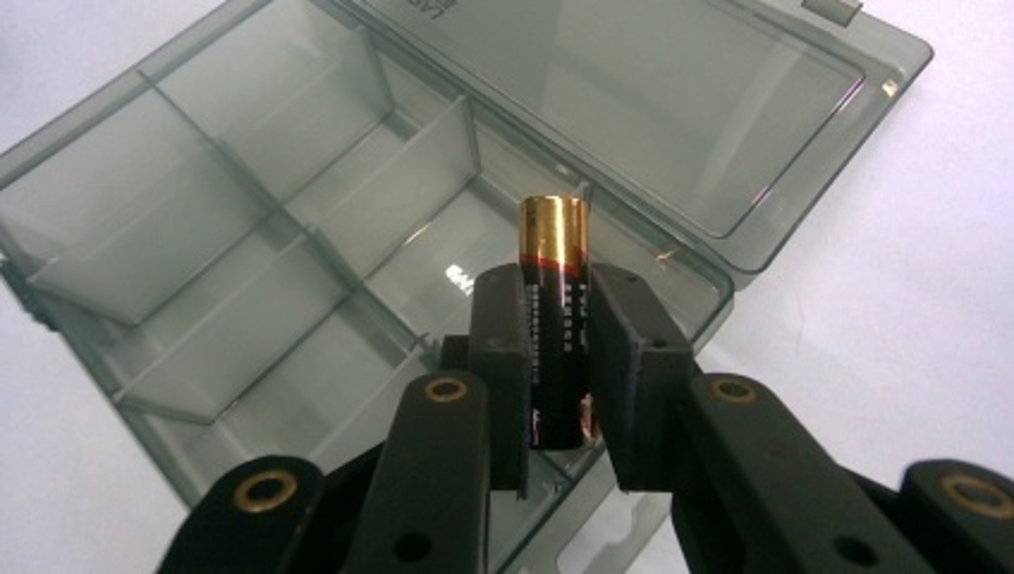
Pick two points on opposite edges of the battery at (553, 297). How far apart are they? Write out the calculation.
Real size ~ 4.4 cm
Opposite edges: (553, 197), (553, 448)
Size in the image = 448 - 197 = 251 px
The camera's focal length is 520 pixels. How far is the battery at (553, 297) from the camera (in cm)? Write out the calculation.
Depth = focal length * real size / size in the image = 520 * 4.4 / 251 = 9.1 cm
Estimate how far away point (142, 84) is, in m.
0.175
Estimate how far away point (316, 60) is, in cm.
17.2
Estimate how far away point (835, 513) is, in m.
0.048
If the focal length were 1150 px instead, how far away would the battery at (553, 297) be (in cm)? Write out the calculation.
Depth = focal length * real size / size in the image = 1150 * 4.4 / 251 = 20.2 cm
